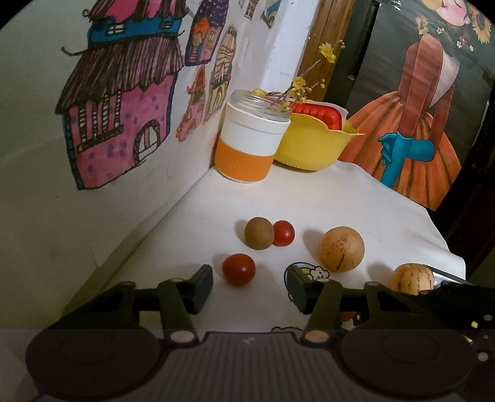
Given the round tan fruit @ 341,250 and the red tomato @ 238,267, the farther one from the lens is the round tan fruit.
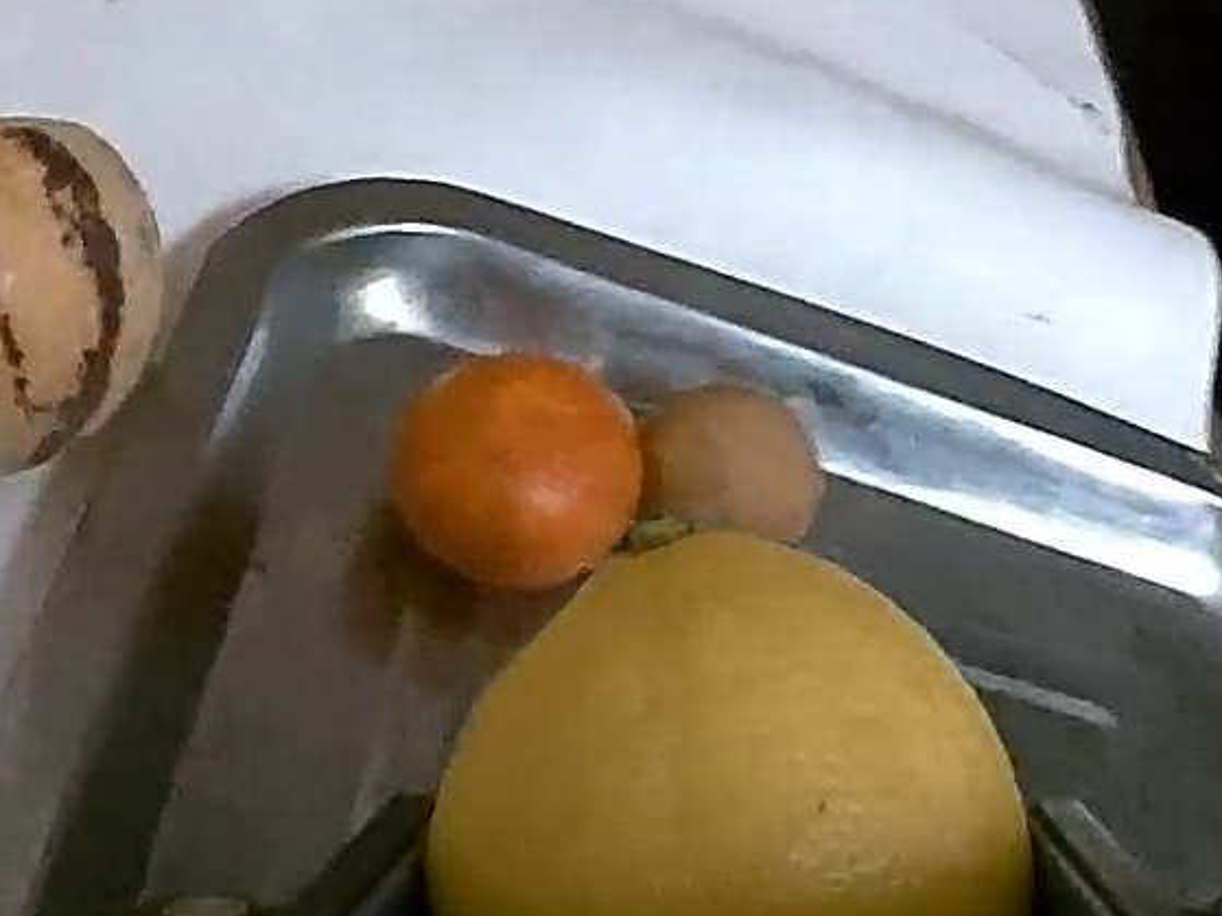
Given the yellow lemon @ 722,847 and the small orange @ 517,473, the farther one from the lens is the small orange.
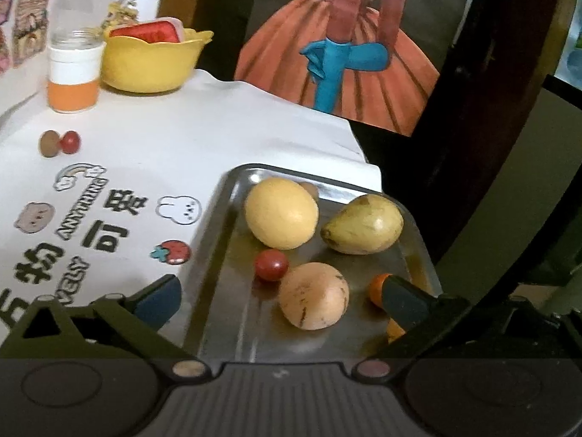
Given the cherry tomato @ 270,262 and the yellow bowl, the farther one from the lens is the yellow bowl.
